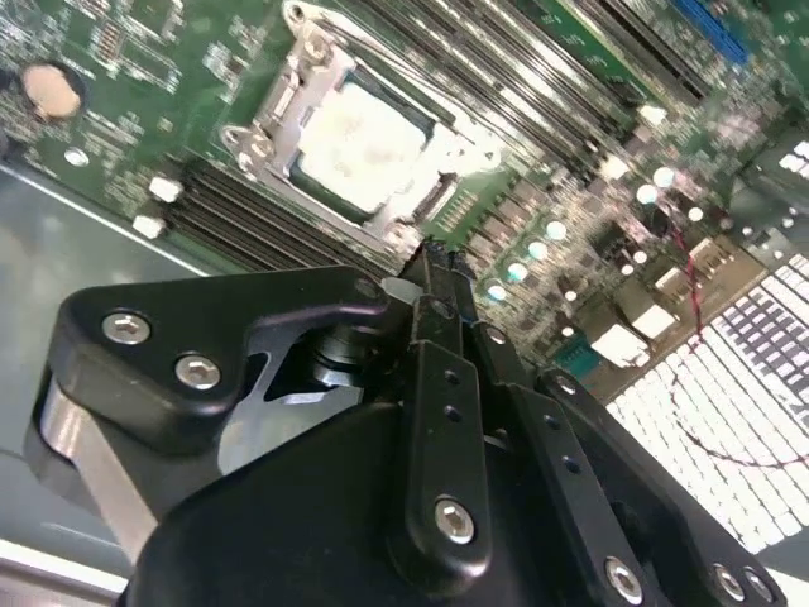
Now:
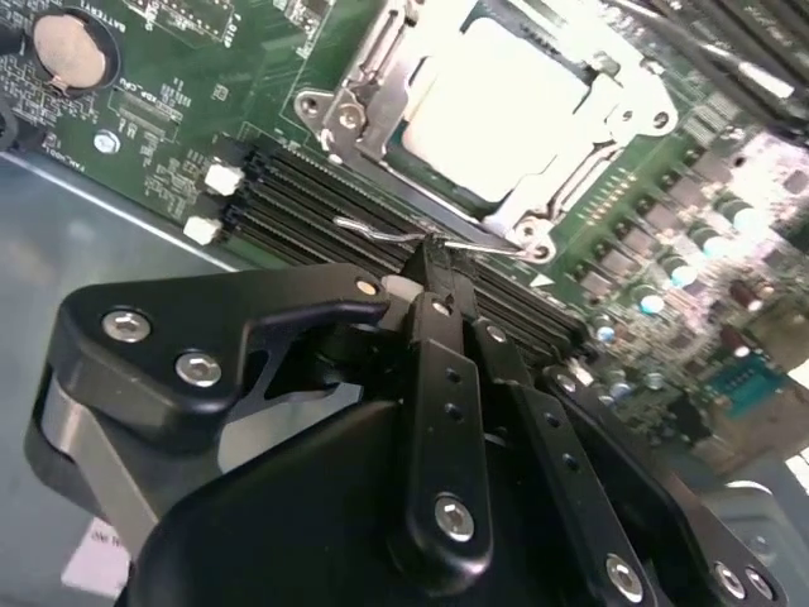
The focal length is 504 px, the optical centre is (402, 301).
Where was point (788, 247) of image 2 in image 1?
[594, 252]
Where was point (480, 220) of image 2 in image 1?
[361, 225]
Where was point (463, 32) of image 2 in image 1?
[338, 90]
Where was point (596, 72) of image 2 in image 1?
[434, 121]
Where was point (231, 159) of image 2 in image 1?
[172, 174]
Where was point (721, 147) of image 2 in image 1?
[534, 177]
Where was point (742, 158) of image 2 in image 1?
[551, 186]
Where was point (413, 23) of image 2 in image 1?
[303, 83]
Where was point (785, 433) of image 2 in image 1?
[599, 394]
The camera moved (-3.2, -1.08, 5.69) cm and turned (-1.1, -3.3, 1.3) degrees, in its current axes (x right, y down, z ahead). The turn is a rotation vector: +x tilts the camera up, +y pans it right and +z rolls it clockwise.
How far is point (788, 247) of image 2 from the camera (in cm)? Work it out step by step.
Same point in image 1: (594, 252)
Lens distortion: small
Without the rotation = (594, 252) rotated by (1.1, 3.3, -1.3) degrees = (627, 236)
Shift in x = 627 - 788 = -161 px
Pixels from centre = 627 - 402 = 225 px
Depth = (focal length · move right - pixels from centre · move ahead) / shift = (504 · (-3.2) - 225 · 5.69) / (-161) = (-1612.8 - 1280.25) / (-161) = -2893.05 / (-161) = 18.0 cm
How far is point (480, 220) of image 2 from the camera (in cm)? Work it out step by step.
Same point in image 1: (361, 225)
Lens distortion: small
Without the rotation = (361, 225) rotated by (1.1, 3.3, -1.3) degrees = (388, 216)
Shift in x = 388 - 480 = -92 px
Pixels from centre = 388 - 402 = -14 px
Depth = (focal length · move right - pixels from centre · move ahead) / shift = (504 · (-3.2) - (-14) · 5.69) / (-92) = (-1612.8 - (-79.66)) / (-92) = -1533.14 / (-92) = 16.7 cm
